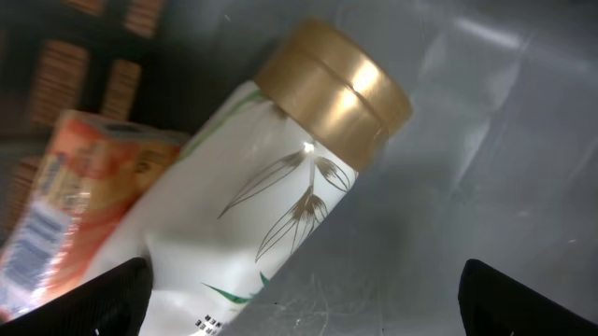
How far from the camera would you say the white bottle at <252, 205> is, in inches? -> 3.3 inches
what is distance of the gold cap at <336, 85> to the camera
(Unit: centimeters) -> 8.0 centimeters
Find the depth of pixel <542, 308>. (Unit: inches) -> 2.6 inches
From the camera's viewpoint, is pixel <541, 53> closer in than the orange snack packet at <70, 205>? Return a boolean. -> false
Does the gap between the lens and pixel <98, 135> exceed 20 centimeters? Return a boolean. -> false
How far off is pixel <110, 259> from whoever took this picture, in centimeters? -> 9.4 centimeters
